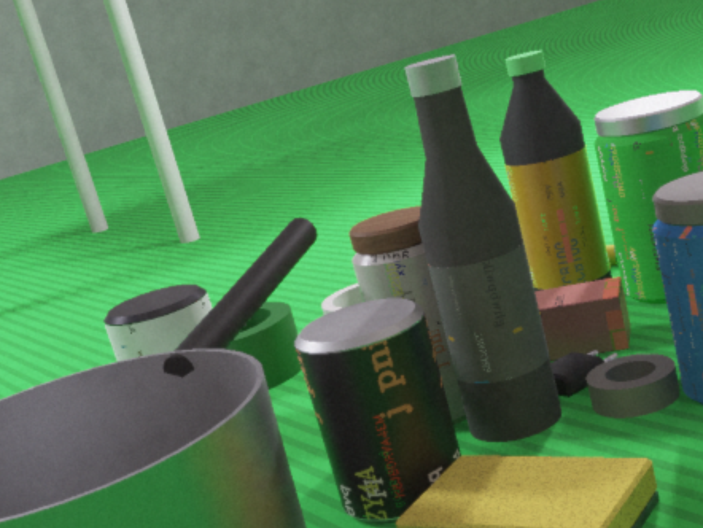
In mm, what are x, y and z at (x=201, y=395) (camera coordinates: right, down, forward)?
(-84, 74, 639)

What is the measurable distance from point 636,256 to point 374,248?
0.812ft

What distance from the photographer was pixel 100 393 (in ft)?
2.15

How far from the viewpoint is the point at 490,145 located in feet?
5.91

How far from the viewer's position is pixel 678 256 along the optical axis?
624mm

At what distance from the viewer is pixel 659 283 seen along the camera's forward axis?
0.84 meters

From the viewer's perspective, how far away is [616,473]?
551 millimetres

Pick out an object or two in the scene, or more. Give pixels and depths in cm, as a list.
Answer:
- sponge (532,514): 53.3 cm
- can (379,404): 59.8 cm

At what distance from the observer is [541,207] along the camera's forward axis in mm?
893

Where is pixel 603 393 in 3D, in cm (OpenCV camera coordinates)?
(15.3, 7.9, 67.3)

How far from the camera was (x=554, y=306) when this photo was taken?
78.4cm

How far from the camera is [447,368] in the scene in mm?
718
